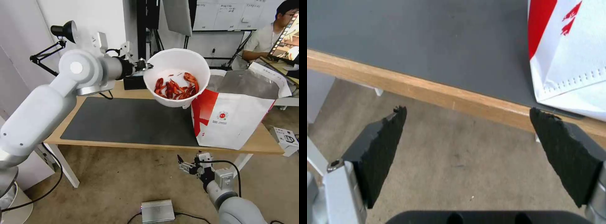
spatial distance the surface at (395,54) to the surface at (362,34) ... 0.09 m
nearer item, the white-and-red bag at (572,52) vs the surface at (485,184) ... the white-and-red bag at (572,52)
depth margin the surface at (363,94) over the surface at (467,172) ... 0.26 m
nearer of the surface at (395,54) and the surface at (389,190) ... the surface at (395,54)
d(the white-and-red bag at (572,52), the surface at (389,190)) ... 0.93 m
farther target (the surface at (362,34), the surface at (515,154)) ... the surface at (515,154)
